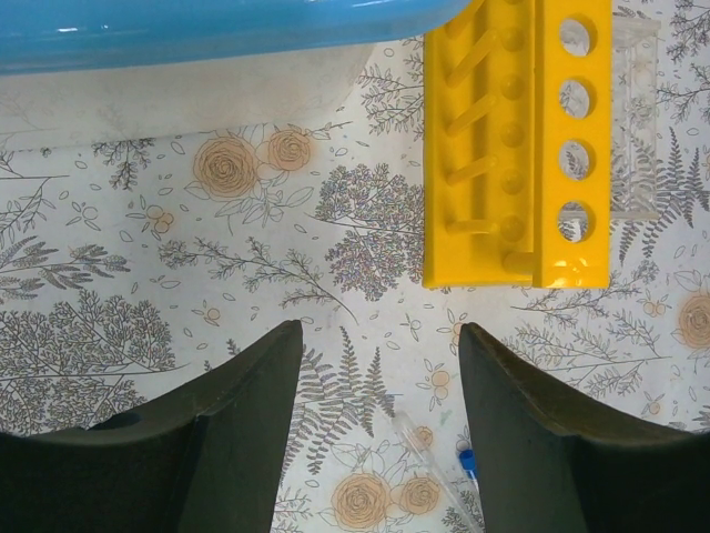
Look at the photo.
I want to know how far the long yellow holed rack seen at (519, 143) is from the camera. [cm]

31.8 cm

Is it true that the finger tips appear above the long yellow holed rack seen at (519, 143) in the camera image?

no

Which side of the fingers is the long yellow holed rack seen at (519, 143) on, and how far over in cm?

9.0 cm to the right

